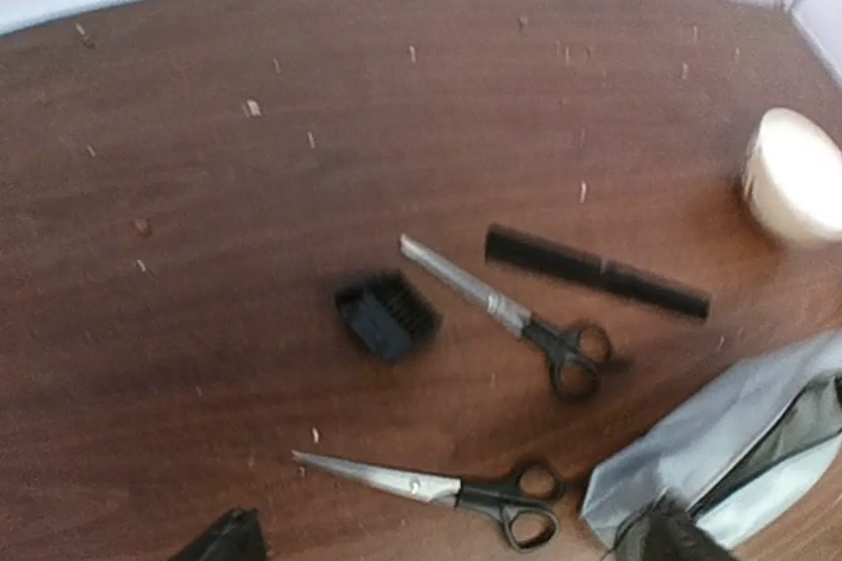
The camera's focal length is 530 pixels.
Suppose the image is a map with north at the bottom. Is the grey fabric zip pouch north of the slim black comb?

yes

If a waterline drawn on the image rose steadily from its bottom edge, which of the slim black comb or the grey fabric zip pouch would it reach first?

the grey fabric zip pouch

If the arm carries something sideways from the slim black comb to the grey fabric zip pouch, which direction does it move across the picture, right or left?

right

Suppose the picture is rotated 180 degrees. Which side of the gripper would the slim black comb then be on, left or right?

left

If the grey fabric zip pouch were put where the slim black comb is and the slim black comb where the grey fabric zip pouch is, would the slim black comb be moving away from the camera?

no

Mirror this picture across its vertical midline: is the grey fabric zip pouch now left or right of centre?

left

